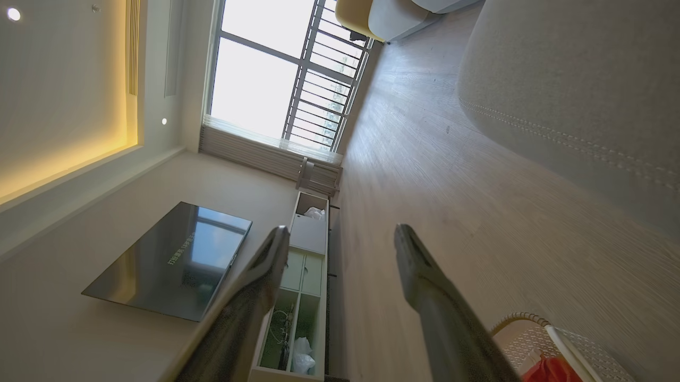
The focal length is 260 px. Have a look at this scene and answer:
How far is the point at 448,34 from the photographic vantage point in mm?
1295

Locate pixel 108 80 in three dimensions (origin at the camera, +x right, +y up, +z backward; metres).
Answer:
(-2.265, 1.073, -2.495)

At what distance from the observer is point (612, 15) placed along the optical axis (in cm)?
16.5

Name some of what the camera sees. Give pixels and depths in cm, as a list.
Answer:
- wall television (170, 260): 190.0 cm
- low cabinet (303, 276): 179.6 cm

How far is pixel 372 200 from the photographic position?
5.890 ft

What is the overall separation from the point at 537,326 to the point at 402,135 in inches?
51.65

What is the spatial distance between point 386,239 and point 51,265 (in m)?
2.252

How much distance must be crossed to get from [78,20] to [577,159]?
128.07 inches

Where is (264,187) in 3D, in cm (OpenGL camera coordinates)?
(-92.1, 3.1, -326.7)

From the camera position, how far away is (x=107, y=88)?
99.21 inches

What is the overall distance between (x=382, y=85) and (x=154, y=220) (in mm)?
2401

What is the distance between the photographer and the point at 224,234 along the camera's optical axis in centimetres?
226.9

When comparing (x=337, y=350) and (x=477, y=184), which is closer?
(x=477, y=184)

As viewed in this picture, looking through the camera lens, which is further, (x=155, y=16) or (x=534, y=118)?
(x=155, y=16)

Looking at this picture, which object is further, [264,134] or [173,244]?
[264,134]

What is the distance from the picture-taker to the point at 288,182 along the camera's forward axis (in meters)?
3.522

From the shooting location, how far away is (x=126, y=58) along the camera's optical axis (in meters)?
2.606

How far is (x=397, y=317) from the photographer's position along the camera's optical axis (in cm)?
105.8
